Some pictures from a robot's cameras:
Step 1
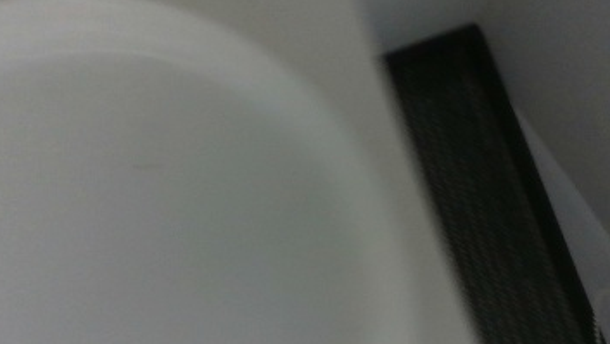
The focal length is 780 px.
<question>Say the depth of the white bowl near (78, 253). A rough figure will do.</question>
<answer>219 millimeters</answer>
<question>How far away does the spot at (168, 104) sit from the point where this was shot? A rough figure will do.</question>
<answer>222 millimeters</answer>
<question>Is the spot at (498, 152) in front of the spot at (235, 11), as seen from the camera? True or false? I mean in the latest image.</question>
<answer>false</answer>
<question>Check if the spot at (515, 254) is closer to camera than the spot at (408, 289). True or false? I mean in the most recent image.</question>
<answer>false</answer>
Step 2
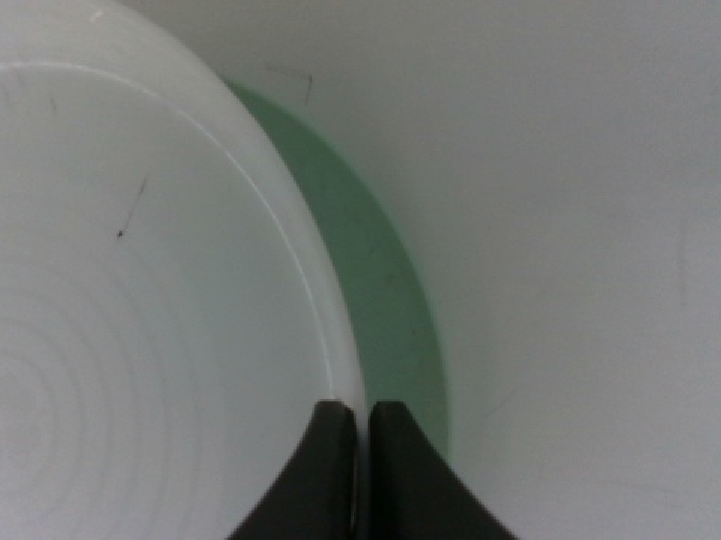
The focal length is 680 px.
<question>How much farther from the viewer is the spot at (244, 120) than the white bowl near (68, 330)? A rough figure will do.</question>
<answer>28 millimeters</answer>
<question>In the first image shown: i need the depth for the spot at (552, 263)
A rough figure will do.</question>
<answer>810 millimeters</answer>
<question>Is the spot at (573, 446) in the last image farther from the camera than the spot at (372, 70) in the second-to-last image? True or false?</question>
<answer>false</answer>
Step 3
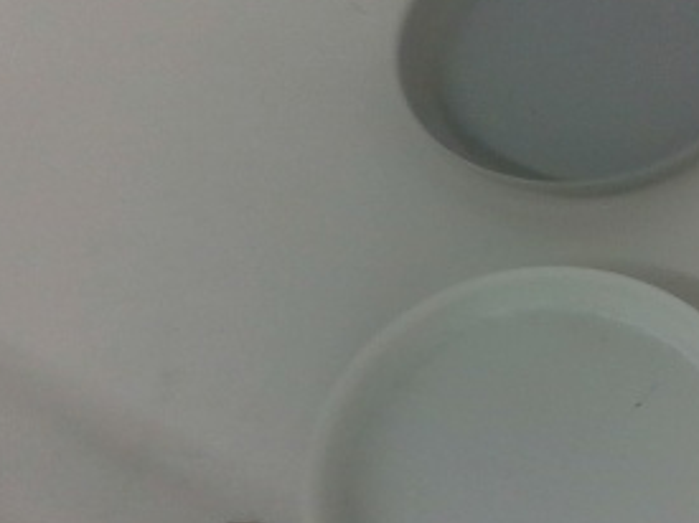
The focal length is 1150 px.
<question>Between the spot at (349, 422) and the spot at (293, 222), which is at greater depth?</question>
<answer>the spot at (293, 222)</answer>
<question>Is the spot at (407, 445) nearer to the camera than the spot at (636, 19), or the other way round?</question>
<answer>the spot at (407, 445)</answer>
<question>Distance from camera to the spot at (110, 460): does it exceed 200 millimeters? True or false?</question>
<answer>true</answer>
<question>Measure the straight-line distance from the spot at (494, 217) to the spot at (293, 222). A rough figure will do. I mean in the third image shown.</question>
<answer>98 millimeters</answer>
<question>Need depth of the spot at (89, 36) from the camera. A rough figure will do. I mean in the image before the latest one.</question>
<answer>144 millimeters</answer>
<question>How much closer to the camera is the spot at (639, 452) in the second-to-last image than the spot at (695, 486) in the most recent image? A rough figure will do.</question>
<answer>260 millimeters</answer>
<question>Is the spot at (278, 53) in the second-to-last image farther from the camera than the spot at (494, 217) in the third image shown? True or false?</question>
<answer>false</answer>
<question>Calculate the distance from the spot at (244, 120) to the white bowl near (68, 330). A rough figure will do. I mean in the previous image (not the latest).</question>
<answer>69 millimeters</answer>
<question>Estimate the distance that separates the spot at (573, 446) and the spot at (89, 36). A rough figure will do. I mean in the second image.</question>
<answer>144 millimeters</answer>
